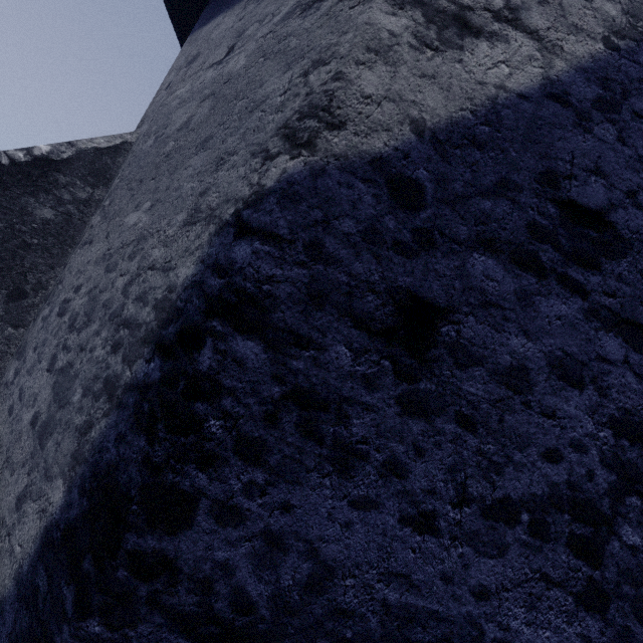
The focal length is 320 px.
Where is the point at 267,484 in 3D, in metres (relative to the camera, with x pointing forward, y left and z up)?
(1.43, 0.24, -0.73)

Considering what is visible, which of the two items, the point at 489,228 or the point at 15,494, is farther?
the point at 15,494

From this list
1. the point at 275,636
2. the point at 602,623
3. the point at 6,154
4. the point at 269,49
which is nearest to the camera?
the point at 275,636

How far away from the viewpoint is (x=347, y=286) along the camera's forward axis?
157cm

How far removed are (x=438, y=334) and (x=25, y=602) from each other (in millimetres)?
2399

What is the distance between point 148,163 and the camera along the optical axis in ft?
9.98

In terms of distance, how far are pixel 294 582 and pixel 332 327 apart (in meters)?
1.12

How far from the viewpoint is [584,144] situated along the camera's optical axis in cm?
177

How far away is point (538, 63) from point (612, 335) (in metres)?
1.56

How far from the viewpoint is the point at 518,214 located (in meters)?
1.69

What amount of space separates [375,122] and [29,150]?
3703 millimetres

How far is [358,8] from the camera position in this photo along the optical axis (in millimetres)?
1857

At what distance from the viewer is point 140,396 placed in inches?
65.3

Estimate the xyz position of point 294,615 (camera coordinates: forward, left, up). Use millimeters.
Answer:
(1375, 114, -1257)

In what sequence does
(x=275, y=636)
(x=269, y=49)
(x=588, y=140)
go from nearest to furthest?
(x=275, y=636) → (x=588, y=140) → (x=269, y=49)

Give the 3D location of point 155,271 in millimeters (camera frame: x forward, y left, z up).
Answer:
(2096, 1084, 324)

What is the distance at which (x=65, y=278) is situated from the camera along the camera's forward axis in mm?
3180

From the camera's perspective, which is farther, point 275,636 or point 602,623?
point 602,623

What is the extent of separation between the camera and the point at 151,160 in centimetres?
302

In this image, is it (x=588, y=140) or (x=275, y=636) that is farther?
(x=588, y=140)

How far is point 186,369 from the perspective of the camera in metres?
1.52

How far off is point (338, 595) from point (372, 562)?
0.65 feet

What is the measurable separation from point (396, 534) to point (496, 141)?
6.72 ft
